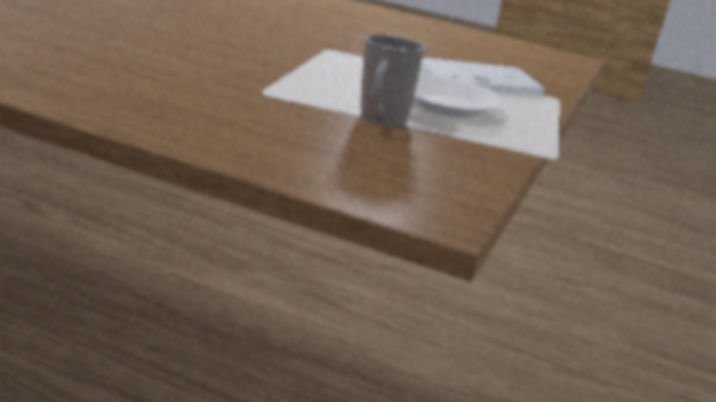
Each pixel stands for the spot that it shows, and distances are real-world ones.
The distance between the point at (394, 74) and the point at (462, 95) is 20.8 cm.
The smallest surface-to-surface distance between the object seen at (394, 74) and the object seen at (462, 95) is 2.3 cm.
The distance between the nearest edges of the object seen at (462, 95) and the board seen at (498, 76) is 2.1 cm.
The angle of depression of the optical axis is 25°.
